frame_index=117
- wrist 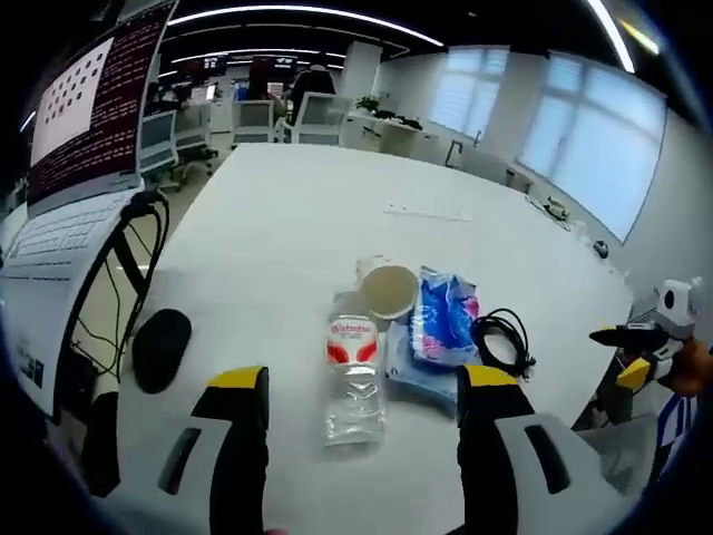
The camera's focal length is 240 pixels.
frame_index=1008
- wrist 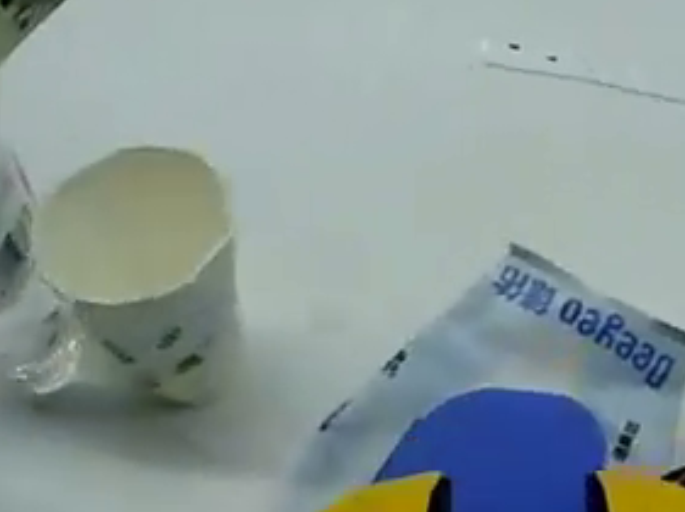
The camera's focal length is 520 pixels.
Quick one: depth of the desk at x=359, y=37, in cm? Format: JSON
{"estimate_cm": 39.5}
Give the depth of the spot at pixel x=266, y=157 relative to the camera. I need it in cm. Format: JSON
{"estimate_cm": 29.5}
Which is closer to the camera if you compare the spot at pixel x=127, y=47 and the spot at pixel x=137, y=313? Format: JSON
{"estimate": "spot at pixel x=137, y=313"}
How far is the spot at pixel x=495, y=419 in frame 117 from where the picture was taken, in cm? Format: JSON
{"estimate_cm": 5.3}
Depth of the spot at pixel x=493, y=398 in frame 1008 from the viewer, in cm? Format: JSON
{"estimate_cm": 18.9}
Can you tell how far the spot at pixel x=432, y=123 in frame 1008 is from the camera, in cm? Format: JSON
{"estimate_cm": 31.9}
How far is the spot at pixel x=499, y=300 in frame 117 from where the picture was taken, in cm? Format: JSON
{"estimate_cm": 38.3}
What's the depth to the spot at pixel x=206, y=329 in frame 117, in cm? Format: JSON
{"estimate_cm": 22.3}
